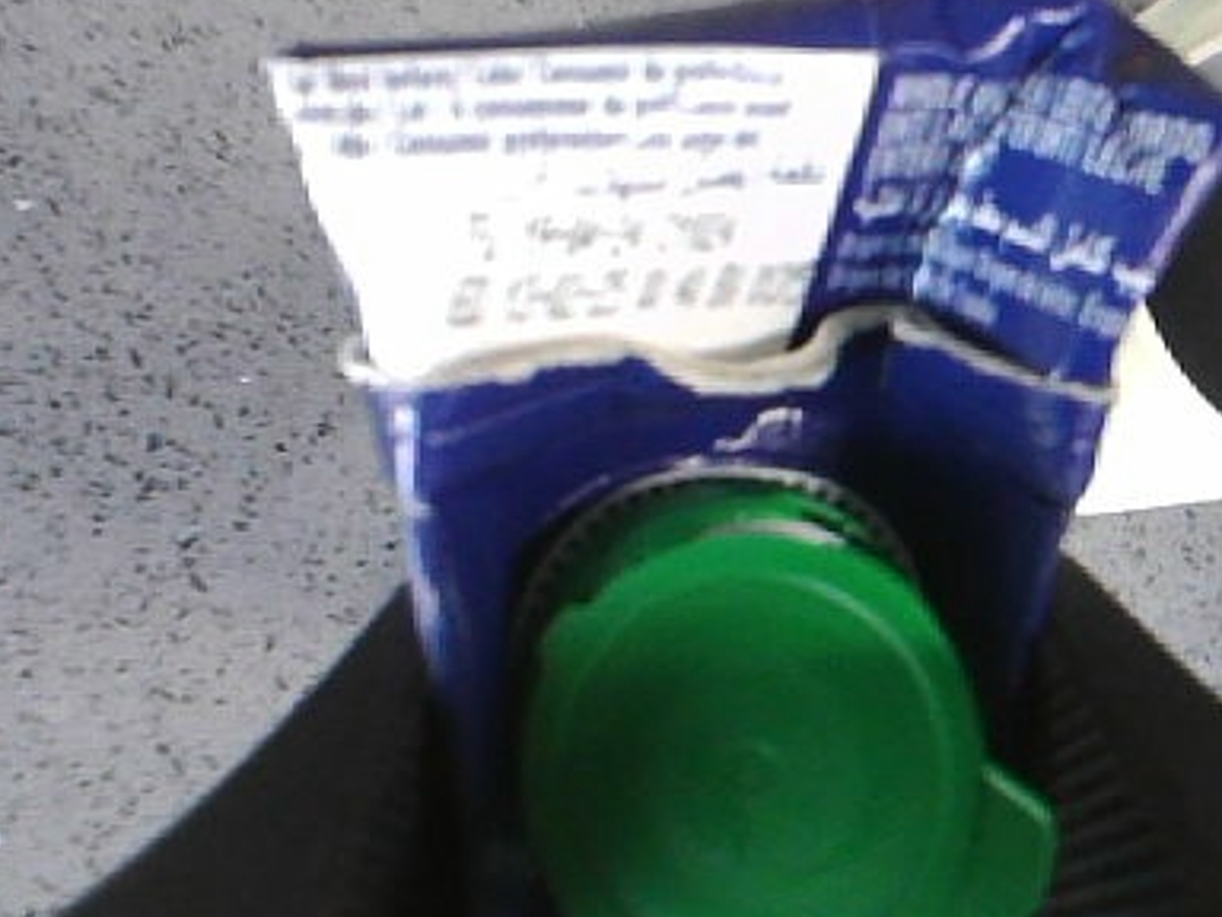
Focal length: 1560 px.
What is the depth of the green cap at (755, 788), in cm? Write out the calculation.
Real span ≈ 2.6 cm
Edges: (562, 901), (961, 669)
Span in the image = √((961 − 562)² + (901 − 669)²) = 462 px
Distance from the camera = focal length × real span / span in the image = 1560 × 2.6 / 462 = 8.8 cm
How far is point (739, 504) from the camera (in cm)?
9.3
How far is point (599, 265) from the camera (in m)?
0.09
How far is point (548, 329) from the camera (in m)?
0.09
